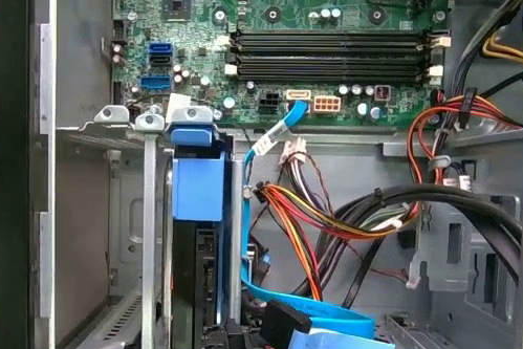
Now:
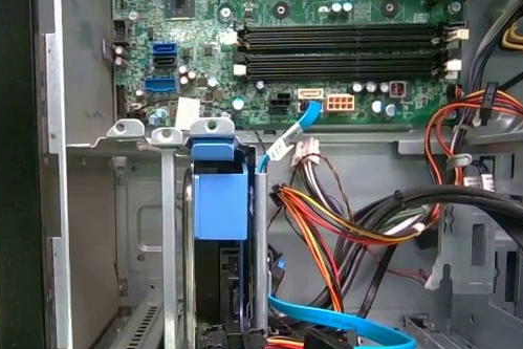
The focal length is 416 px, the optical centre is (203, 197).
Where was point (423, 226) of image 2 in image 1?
[401, 223]
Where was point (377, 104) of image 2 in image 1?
[363, 106]
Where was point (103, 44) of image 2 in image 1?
[101, 42]
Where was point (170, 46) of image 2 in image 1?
[165, 46]
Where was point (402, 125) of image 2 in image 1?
[387, 128]
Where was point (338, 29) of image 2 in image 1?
[326, 34]
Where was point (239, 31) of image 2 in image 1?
[231, 33]
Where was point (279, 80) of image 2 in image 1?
[269, 81]
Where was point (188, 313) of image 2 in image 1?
[165, 290]
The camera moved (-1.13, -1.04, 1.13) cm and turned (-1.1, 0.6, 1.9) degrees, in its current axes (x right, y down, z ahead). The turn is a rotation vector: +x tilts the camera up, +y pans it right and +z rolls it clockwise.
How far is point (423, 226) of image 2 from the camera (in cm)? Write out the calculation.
Same point in image 1: (401, 223)
Lens distortion: small
With the camera's turn undone = (401, 223) rotated by (1.1, -0.6, -1.9) degrees = (396, 208)
Disparity in x = 396 − 423 = -27 px
Pixels from centre = 396 − 203 = 193 px
Depth = (focal length × move right − pixels from centre × move ahead) / disparity = (416 × (-1.13) − 193 × 1.13) / (-27) = (-470.08 − 218.09) / (-27) = -688.17 / (-27) = 25.5 cm
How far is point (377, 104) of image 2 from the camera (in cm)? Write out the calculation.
Same point in image 1: (363, 106)
Lens distortion: small
With the camera's turn undone = (363, 106) rotated by (1.1, -0.6, -1.9) degrees = (355, 93)
Disparity in x = 355 − 377 = -22 px
Pixels from centre = 355 − 203 = 152 px
Depth = (focal length × move right − pixels from centre × move ahead) / disparity = (416 × (-1.13) − 152 × 1.13) / (-22) = (-470.08 − 171.76) / (-22) = -641.84 / (-22) = 29.2 cm
